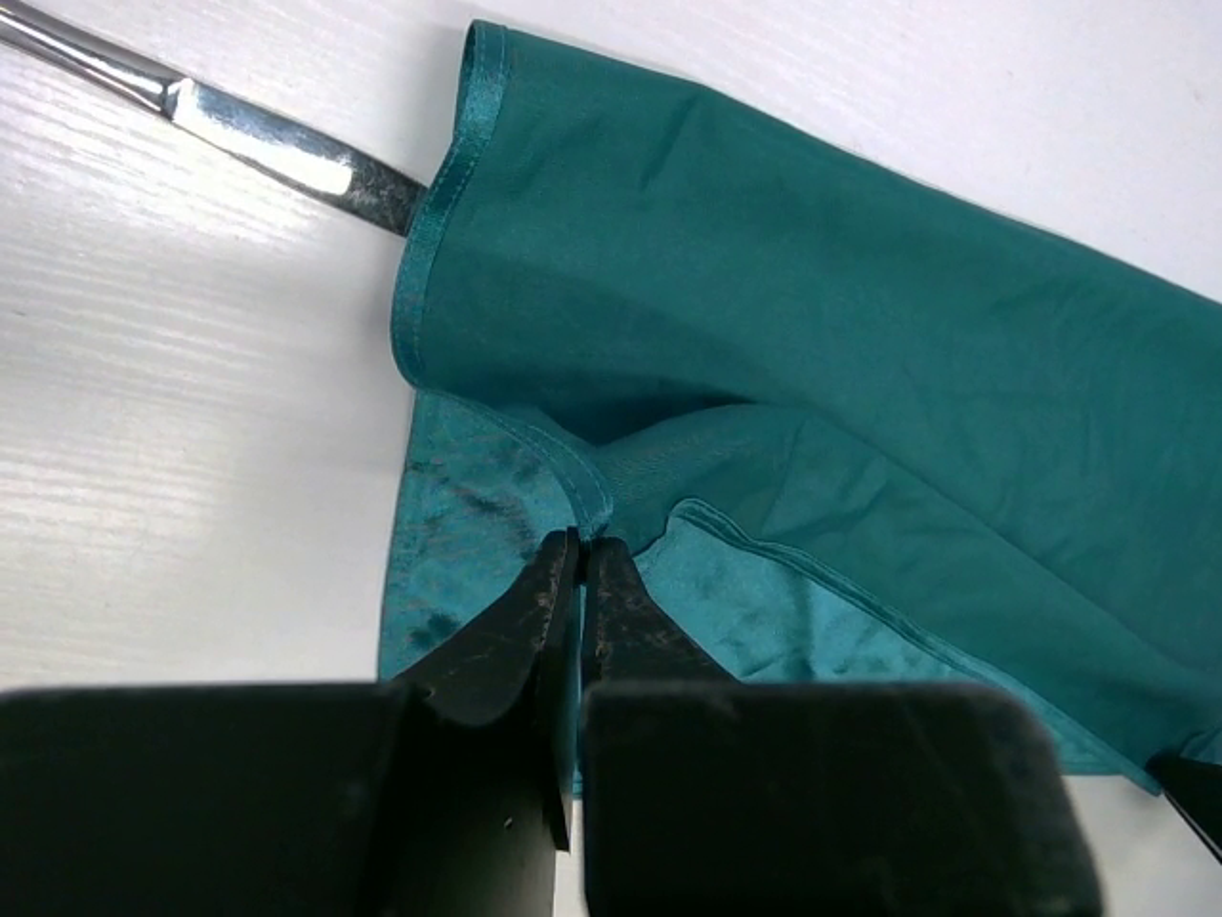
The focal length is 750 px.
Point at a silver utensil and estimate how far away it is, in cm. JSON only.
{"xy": [281, 148], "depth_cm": 19.5}
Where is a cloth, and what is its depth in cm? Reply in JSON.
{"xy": [892, 434], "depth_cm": 28.4}
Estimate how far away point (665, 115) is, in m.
0.220
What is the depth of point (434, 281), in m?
0.213
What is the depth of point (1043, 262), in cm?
28.3
